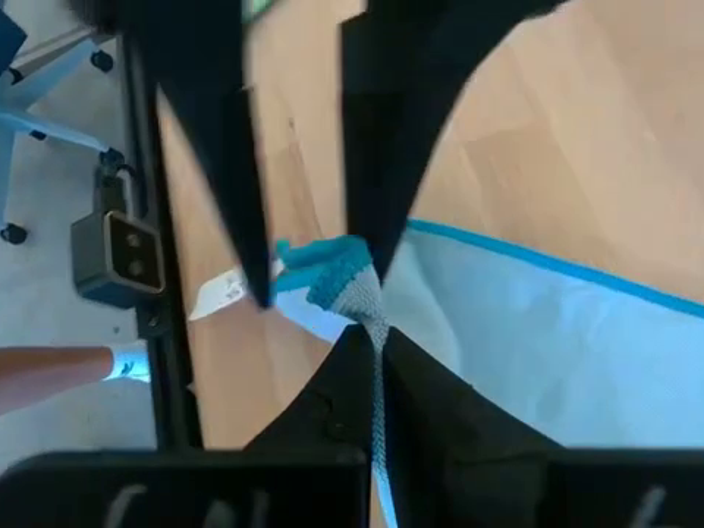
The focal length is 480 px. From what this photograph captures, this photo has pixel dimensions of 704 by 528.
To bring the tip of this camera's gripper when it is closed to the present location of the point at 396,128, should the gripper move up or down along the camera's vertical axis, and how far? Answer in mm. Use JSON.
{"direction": "up", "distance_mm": 50}

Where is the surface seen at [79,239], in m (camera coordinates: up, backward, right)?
(0.013, -0.254, -0.149)

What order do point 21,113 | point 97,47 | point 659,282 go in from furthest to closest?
1. point 97,47
2. point 21,113
3. point 659,282

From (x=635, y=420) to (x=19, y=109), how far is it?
5.693 feet

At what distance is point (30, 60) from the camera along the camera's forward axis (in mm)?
1642

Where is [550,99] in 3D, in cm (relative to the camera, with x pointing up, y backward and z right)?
(9.4, -27.4, 11.3)

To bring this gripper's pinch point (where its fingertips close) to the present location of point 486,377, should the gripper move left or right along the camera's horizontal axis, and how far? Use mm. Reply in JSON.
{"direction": "right", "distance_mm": 61}

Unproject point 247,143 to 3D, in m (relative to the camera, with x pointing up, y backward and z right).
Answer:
(0.025, -0.097, -0.022)

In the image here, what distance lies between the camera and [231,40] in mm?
85

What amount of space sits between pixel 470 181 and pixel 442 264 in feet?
0.168

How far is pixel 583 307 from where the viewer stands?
9.40 inches

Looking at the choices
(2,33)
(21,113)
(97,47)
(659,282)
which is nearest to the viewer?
(659,282)

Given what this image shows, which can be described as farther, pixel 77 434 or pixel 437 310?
pixel 77 434

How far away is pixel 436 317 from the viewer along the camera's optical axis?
0.253 meters

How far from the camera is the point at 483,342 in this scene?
245mm

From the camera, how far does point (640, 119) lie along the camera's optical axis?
0.259m

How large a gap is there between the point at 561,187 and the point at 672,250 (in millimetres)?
60

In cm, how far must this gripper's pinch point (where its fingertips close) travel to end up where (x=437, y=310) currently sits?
15.0

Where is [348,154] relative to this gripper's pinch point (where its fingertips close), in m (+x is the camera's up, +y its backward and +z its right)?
(0.048, -0.021, -0.007)

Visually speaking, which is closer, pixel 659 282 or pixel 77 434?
pixel 659 282

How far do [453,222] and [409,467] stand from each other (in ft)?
0.672

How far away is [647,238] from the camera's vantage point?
241mm

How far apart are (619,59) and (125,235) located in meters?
0.296

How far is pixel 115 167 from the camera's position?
0.310m

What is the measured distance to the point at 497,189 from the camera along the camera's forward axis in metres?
0.266

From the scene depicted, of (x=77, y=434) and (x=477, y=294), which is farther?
(x=77, y=434)

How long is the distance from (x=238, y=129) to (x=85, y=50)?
1.836m
